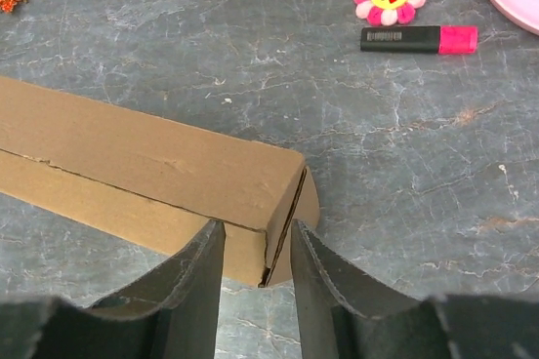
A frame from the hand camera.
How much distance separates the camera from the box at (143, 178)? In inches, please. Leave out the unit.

7.4

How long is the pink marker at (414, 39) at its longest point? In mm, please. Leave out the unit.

105

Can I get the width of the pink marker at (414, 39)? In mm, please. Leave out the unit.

25

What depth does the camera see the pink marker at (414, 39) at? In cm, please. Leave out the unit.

36.2

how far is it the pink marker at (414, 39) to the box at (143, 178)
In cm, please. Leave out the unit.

29.8

